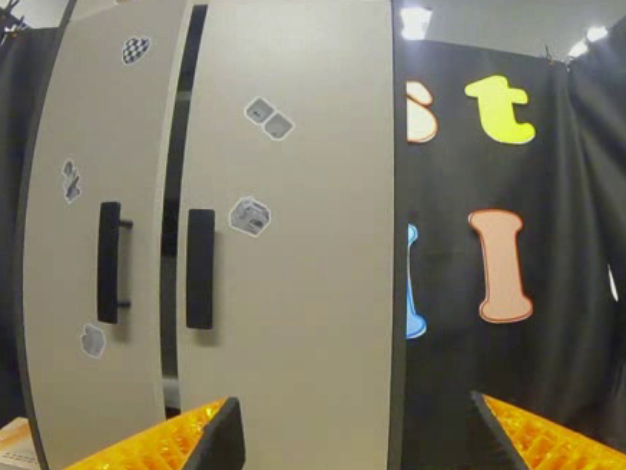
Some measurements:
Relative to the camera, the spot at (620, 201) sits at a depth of 1006 mm.
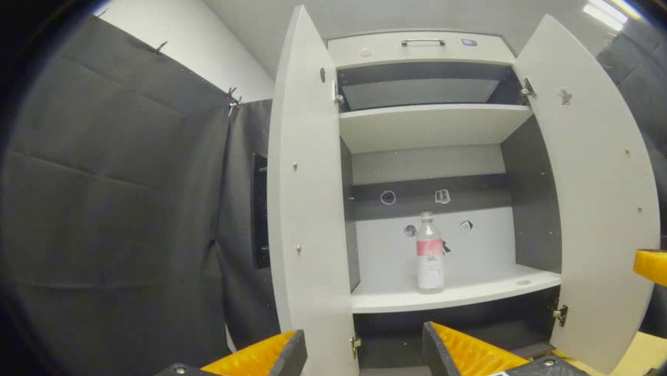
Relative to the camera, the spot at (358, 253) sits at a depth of 669 mm.
